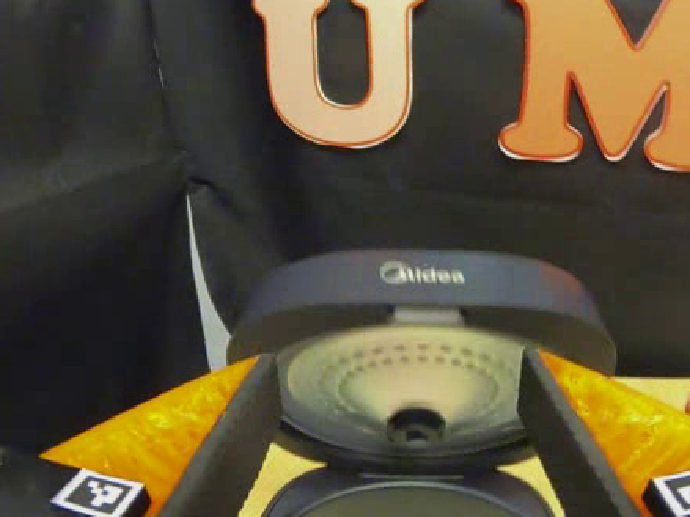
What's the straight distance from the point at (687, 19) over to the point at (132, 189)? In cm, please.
roughly 94.7cm
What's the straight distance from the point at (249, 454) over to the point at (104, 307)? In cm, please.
roughly 84.7cm
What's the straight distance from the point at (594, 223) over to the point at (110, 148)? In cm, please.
roughly 80.9cm
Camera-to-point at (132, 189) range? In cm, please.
roughly 86.9cm
